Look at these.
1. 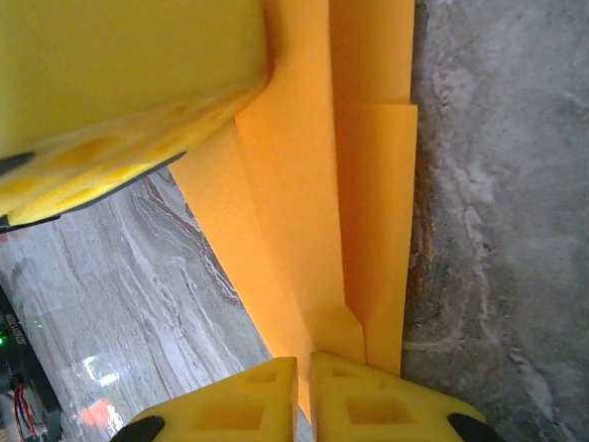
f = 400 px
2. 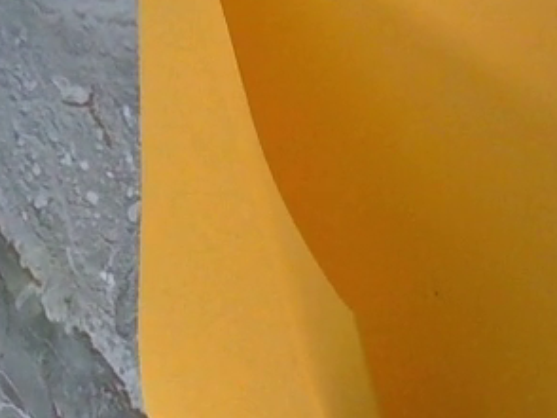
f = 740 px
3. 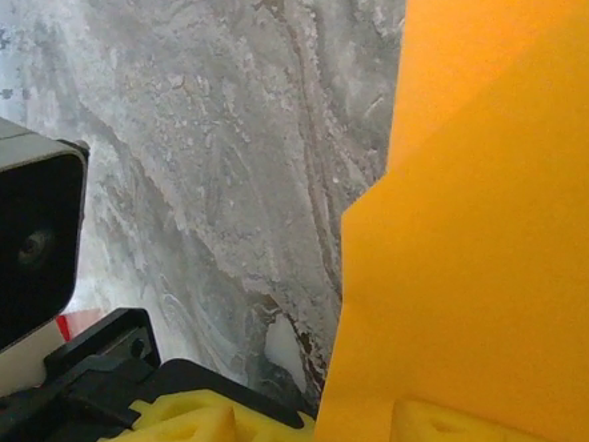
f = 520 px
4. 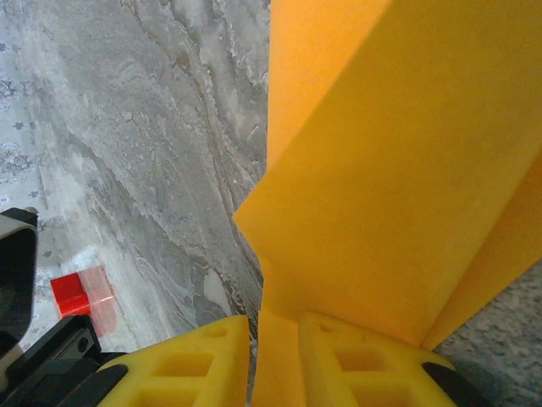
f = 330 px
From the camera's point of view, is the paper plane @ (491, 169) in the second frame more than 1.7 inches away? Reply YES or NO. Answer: YES
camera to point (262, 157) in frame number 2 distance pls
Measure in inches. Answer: Seen from the camera, point (262, 157) in frame number 2 lies at a depth of 5.0 inches.
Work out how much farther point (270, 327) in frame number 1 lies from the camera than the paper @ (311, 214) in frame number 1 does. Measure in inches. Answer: Taking the paper @ (311, 214) in frame number 1 as the reference, point (270, 327) in frame number 1 is farther away by 0.8 inches.
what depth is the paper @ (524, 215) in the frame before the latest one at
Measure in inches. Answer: The estimated depth of the paper @ (524, 215) in the frame before the latest one from the camera is 2.6 inches.
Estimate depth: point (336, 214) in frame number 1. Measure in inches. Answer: The scene depth at point (336, 214) in frame number 1 is 3.0 inches.
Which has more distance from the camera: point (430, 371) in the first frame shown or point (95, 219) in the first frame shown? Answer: Measured from the camera, the farther of point (95, 219) in the first frame shown and point (430, 371) in the first frame shown is point (95, 219) in the first frame shown.
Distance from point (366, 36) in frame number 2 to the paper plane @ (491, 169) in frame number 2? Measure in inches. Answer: The actual distance between the paper plane @ (491, 169) in frame number 2 and point (366, 36) in frame number 2 is close to 1.1 inches.
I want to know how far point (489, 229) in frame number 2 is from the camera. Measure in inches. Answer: From the lens, point (489, 229) in frame number 2 is about 3.8 inches away.
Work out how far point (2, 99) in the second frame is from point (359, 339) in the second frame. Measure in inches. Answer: Measured point to point, point (2, 99) in the second frame and point (359, 339) in the second frame are 4.8 inches apart.
